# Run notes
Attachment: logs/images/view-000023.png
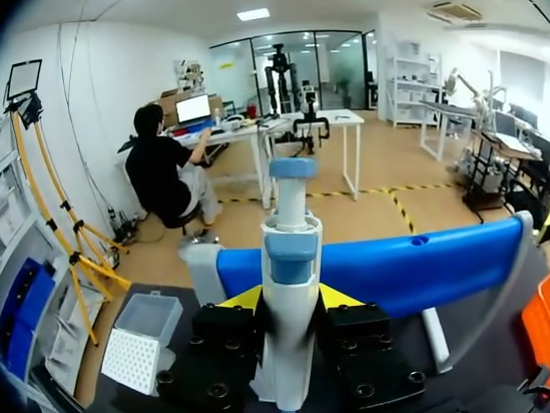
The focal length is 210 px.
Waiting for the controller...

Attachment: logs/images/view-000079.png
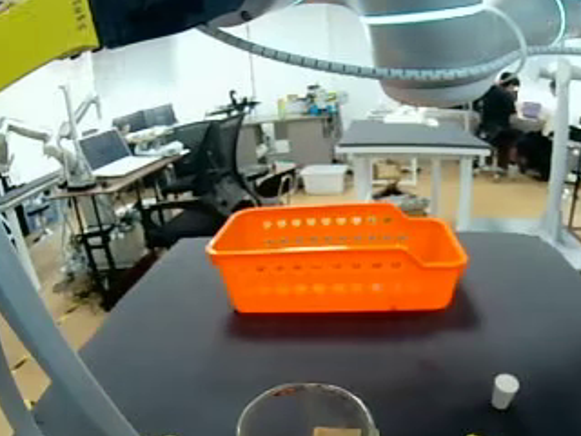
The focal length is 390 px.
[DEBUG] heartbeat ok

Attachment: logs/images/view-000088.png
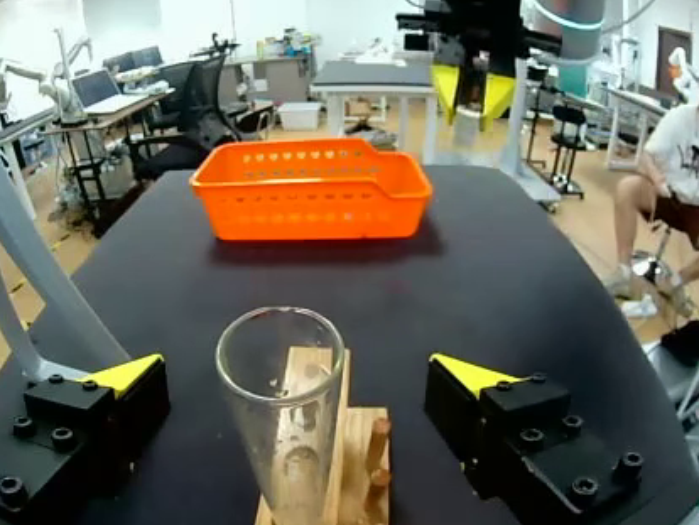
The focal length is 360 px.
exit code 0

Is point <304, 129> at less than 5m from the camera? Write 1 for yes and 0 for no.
1
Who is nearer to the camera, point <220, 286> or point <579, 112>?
Point <220, 286> is in front.
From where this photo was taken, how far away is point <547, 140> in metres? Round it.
Point <547, 140> sits about 3.4m away.
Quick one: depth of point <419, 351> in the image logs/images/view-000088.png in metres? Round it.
Roughly 0.3m from the viewpoint.
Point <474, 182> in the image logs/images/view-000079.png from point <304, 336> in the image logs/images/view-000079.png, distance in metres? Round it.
Around 4.0m.
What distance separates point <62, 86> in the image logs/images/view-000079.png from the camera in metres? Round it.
I'd say 2.5m.
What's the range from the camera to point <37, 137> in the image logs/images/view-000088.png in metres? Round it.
Estimated at 3.0m.
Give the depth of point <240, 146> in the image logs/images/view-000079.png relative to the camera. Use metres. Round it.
Estimated at 4.0m.
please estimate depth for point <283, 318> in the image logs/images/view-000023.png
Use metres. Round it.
It's roughly 0.1m from the lens.
